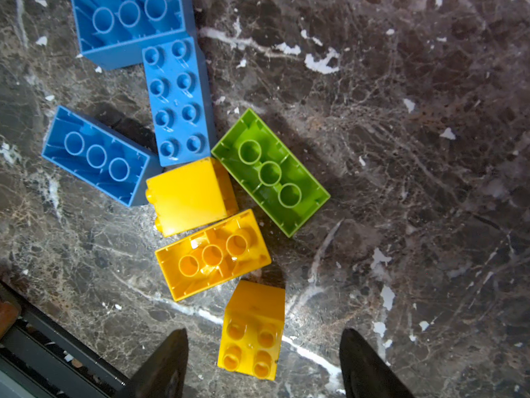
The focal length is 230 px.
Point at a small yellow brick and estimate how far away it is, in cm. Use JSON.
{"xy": [252, 331], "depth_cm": 11.9}
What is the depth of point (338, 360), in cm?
15.6
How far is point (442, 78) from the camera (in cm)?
13.4
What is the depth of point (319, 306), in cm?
15.4
